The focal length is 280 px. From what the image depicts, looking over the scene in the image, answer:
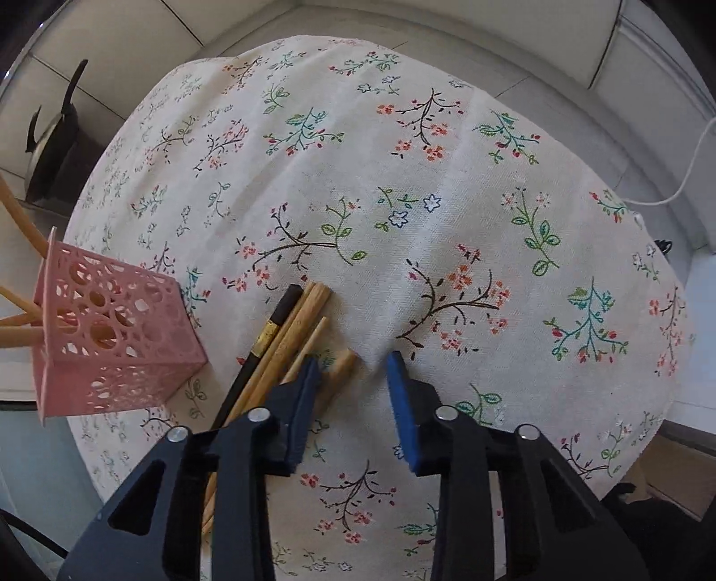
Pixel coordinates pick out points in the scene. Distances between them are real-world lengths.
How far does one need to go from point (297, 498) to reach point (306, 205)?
16.3cm

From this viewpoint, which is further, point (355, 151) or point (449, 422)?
point (355, 151)

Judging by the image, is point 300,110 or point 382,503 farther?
point 300,110

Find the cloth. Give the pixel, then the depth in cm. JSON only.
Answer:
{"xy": [448, 201], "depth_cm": 12.3}

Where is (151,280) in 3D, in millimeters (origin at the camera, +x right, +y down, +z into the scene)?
(-125, -10, 137)

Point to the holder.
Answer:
(112, 344)

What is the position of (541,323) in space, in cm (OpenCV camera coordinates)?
(8.7, 1.3, 10.6)

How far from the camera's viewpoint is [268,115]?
16.2cm

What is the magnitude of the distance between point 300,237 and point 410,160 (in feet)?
0.233

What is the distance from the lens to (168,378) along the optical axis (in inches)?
5.02

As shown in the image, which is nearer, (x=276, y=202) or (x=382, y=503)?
(x=382, y=503)

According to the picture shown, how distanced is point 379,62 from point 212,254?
0.181m

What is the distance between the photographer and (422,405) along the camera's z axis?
7.9 cm

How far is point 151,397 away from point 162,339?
49 millimetres

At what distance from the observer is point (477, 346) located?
0.370 ft

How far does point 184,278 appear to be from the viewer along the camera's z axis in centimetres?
15.9

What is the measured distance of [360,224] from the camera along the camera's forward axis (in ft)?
0.435

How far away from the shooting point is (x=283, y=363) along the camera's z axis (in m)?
0.127

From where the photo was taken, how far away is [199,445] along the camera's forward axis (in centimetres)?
6.6
